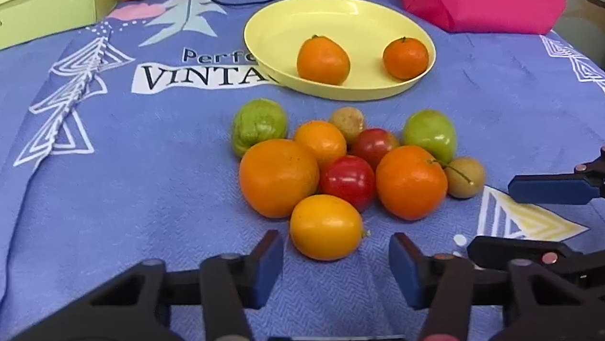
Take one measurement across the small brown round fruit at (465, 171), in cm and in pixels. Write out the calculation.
True size ≈ 2.5 cm
Edge pixels: (463, 157), (469, 198)
Size in pixels = √((469 − 463)² + (198 − 157)²) = 41 px
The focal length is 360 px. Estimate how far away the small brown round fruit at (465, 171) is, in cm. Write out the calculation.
Distance = focal length × true size / size in pixels = 360 × 2.5 / 41 = 22.0 cm
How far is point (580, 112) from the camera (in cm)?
32.0
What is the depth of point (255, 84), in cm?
28.9
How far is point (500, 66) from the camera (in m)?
0.369
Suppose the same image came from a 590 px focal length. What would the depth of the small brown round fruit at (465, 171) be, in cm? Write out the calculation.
Distance = focal length × true size / size in pixels = 590 × 2.5 / 41 = 36.0 cm
